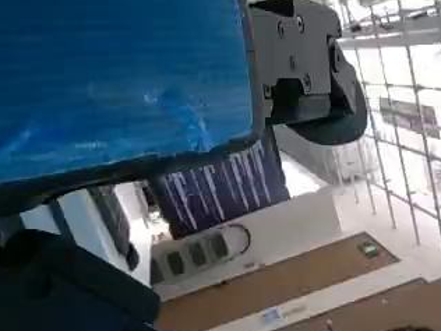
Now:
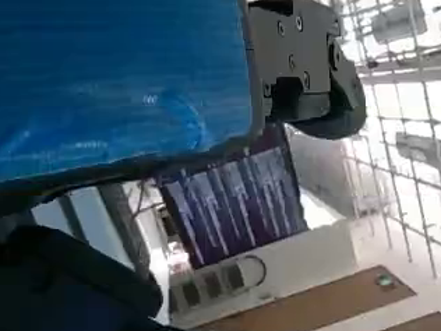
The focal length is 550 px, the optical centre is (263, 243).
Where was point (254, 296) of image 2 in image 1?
[239, 264]
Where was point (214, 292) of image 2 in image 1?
[198, 261]
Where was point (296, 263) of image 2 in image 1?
[280, 231]
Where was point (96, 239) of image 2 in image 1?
[73, 210]
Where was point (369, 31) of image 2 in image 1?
out of view
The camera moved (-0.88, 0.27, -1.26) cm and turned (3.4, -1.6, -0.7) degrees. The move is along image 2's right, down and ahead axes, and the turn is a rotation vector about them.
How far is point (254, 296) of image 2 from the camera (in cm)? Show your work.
In image 1: (239, 264)
Lens distortion: small
With the camera's turn undone = (239, 264) rotated by (-3.4, 1.6, 0.7) degrees = (254, 297)
Disparity in y = 297 - 296 = 1 px, too small to triangulate
Depth ≈ 465.9 cm
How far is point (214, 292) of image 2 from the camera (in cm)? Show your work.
In image 1: (198, 261)
Lens distortion: small
With the camera's turn undone = (198, 261) rotated by (-3.4, 1.6, 0.7) degrees = (213, 293)
Disparity in x = 213 - 214 = -1 px, too small to triangulate
Depth ≈ 465.9 cm
